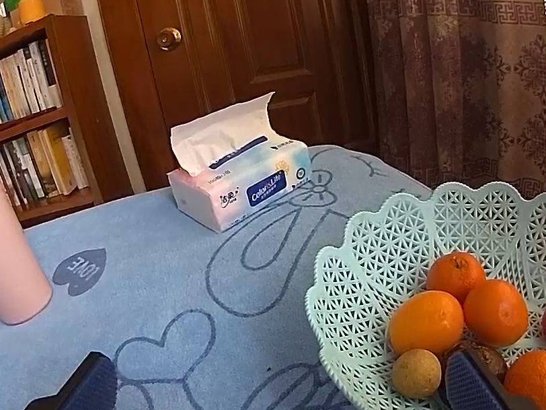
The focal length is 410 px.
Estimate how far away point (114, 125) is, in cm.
124.0
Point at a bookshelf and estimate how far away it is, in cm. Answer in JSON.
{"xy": [85, 112], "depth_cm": 106.2}
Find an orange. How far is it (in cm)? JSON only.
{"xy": [428, 321], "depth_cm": 21.1}
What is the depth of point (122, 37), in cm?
111.0
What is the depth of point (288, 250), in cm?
34.4
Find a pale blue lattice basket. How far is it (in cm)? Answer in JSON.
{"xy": [544, 245], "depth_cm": 25.2}
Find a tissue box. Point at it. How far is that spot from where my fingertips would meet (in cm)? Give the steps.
Where the fingertips would meet: at (280, 343), depth ≈ 13.1 cm
Tissue box: at (264, 169), depth ≈ 40.3 cm
Ahead = object depth − fingertip depth = 40.3 − 13.1 = 27.2 cm
Right of the fingertips ≈ -1.6 cm
Down from the fingertips ≈ -10.0 cm
Total distance = √(ahead² + right² + down²) = √(27.2² + (-1.6)² + (-10.0)²) = 29.0 cm
